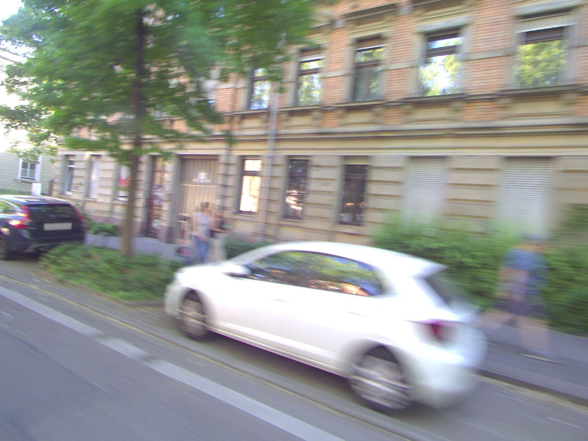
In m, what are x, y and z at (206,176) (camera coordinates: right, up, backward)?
(-3.47, 1.67, -14.34)

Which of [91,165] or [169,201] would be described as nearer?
[169,201]

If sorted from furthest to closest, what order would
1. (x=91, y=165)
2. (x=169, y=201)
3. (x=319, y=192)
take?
(x=91, y=165) → (x=169, y=201) → (x=319, y=192)

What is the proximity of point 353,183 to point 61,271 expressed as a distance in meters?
9.68

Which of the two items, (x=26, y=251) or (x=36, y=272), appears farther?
(x=26, y=251)

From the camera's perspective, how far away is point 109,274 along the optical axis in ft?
21.2

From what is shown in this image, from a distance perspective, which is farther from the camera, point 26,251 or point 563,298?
point 26,251

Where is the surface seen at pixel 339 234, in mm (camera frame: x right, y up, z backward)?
(1387, -413, -11121)

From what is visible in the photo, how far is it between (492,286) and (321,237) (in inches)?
198

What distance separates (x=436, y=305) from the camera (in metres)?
3.39

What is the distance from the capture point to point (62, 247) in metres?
7.95

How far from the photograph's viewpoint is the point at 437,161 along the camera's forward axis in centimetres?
999

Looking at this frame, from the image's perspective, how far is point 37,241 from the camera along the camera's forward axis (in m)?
8.30

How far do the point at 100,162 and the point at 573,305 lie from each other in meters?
19.1

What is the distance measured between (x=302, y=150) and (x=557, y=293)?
302 inches

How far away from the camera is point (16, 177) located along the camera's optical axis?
26.0 m

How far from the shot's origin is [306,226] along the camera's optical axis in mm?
11560

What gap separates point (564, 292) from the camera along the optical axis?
701 cm

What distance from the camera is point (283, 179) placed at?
39.9 feet

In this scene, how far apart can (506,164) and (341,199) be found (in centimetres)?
446

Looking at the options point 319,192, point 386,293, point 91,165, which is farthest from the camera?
point 91,165

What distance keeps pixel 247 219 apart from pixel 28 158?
1938 centimetres

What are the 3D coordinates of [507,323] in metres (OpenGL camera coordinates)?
(3.37, -1.56, -5.73)
